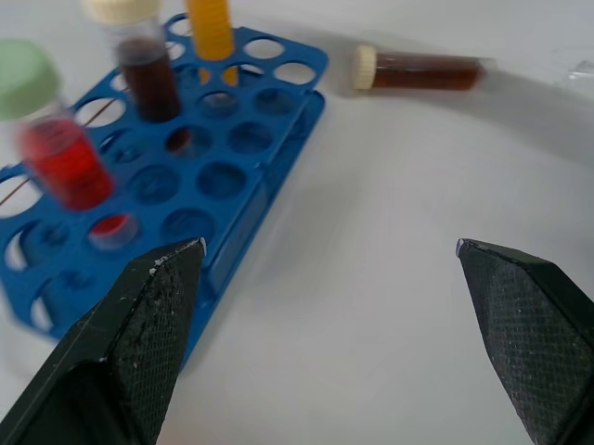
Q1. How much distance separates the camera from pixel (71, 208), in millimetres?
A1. around 183 millimetres

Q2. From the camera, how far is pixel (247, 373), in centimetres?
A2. around 18.8 centimetres

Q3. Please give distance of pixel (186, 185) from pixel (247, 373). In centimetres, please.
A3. around 10.4 centimetres

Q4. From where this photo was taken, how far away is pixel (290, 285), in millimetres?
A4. around 215 millimetres

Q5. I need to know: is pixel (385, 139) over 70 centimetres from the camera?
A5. no

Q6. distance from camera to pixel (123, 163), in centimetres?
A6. around 20.3 centimetres

